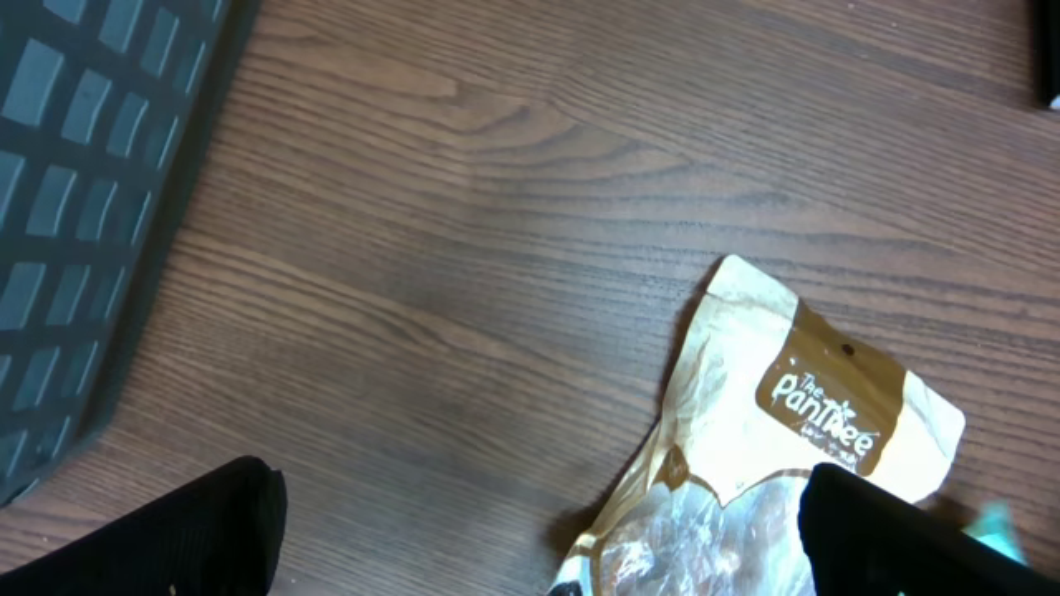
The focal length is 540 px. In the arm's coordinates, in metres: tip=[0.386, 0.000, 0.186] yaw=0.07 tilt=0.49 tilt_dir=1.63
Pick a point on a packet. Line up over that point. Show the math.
Packet: at (789, 398)
Spot straight below the gripper: (529, 373)
Gap right in the image: about 0.125 m
Gap up in the image: about -0.008 m
Image right, in the arm's axes = (cos(yaw), sin(yaw)) = (cos(0.07), sin(0.07)) = (0.998, 0.070)
Image up, in the arm's axes = (-sin(yaw), cos(yaw)) = (-0.070, 0.998)
Move = gap right * image right + gap up * image up = 0.125 * (0.998, 0.070) + (-0.008) * (-0.070, 0.998) = (0.125, 0.001) m
Goal = tip + move = (0.386, 0.000) + (0.125, 0.001) = (0.511, 0.001) m
Distance to move = sqrt(0.125^2 + 0.001^2) = 0.125 m
Lined up before moving (within 0.02 m)? 0.125 >= 0.02, so no
